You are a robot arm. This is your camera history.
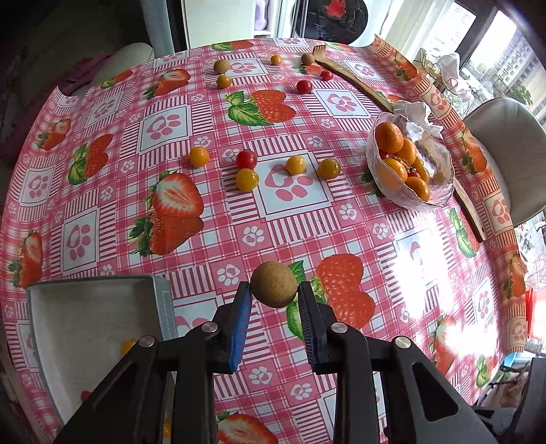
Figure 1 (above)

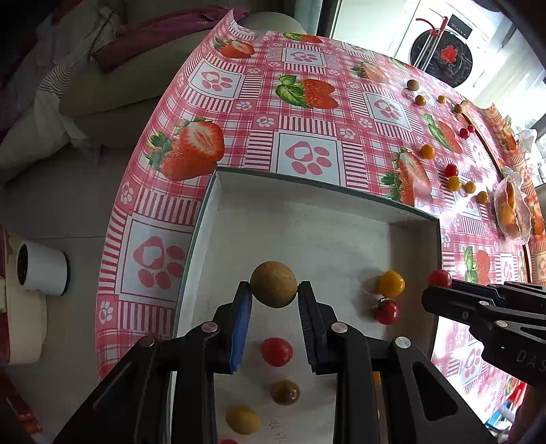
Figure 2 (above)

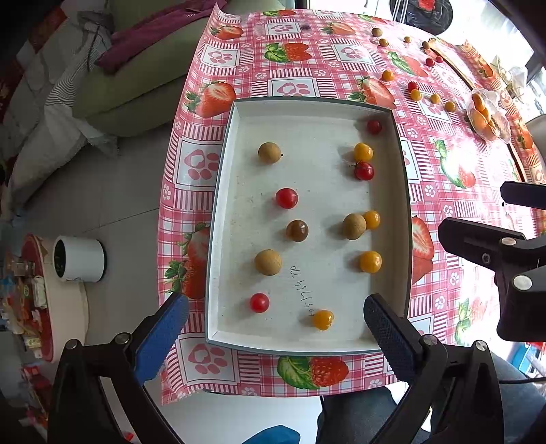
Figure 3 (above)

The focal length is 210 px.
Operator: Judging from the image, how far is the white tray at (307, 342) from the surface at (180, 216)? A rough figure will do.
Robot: 205 millimetres
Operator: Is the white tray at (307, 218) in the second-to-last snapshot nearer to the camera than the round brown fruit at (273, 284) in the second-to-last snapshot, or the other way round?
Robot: the round brown fruit
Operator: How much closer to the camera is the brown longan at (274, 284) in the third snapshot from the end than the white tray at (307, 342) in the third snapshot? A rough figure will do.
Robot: 102 millimetres
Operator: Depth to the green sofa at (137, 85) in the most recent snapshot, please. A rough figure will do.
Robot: 537 millimetres
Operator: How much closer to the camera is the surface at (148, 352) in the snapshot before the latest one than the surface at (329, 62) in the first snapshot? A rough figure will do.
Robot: 237 millimetres
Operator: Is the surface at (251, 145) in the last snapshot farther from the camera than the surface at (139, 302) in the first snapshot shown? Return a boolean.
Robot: true
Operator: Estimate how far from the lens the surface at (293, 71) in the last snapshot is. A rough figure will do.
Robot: 276 millimetres
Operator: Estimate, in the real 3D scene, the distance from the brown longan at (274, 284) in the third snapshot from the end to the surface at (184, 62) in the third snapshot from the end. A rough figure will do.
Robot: 417 millimetres
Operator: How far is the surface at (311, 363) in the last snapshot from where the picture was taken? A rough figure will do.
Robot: 212 millimetres
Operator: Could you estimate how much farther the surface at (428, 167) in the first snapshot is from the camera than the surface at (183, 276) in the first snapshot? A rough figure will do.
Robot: 52 millimetres
